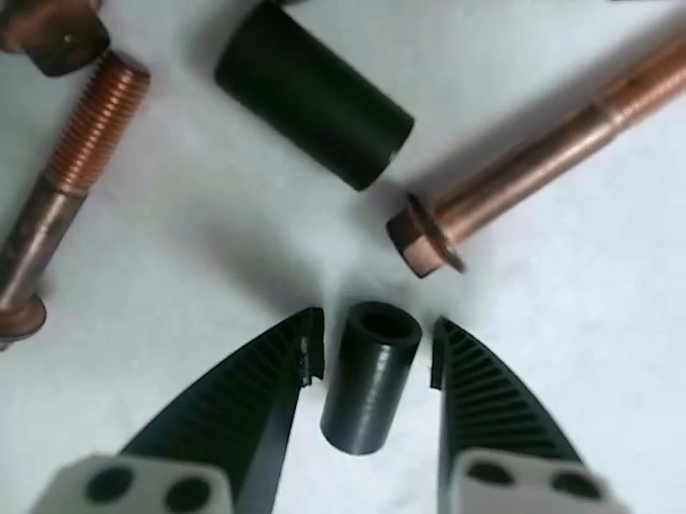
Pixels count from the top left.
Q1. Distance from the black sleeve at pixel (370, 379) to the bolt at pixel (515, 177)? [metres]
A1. 0.058 metres

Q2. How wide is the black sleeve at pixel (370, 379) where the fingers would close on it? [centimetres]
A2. 1.8 centimetres

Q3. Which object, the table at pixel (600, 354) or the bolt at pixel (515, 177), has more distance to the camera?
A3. the table

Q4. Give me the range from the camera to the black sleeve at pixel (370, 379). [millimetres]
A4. 118 millimetres

